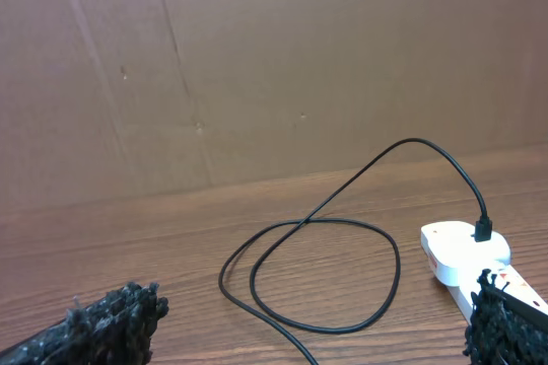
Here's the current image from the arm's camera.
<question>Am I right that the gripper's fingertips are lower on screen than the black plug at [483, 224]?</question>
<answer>Yes.</answer>
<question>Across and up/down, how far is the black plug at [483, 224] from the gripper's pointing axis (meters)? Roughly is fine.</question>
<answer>You'd move 0.15 meters right and 0.09 meters down.</answer>
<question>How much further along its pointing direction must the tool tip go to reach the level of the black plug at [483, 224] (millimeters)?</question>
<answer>It's 184 millimeters.</answer>
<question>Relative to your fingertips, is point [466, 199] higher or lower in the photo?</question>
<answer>Point [466, 199] is higher in the photo.</answer>
